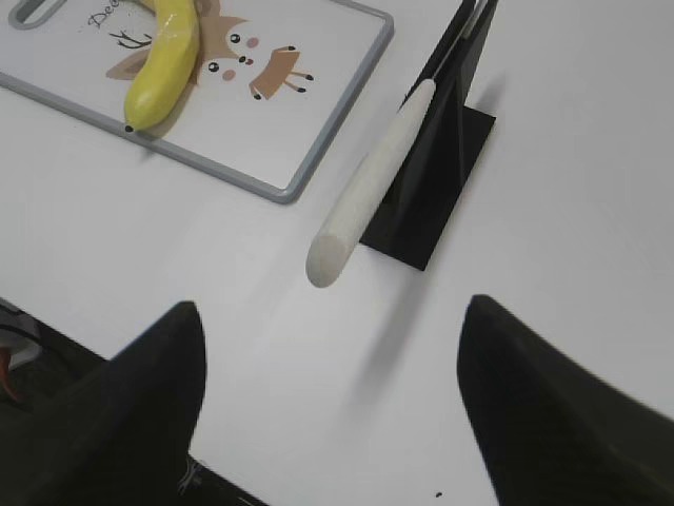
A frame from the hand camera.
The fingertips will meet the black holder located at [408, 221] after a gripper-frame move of 6.1 cm to the right, 8.0 cm down and 25.8 cm forward.
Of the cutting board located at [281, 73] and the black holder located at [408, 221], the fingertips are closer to the black holder.
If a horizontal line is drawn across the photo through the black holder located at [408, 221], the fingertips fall below it.
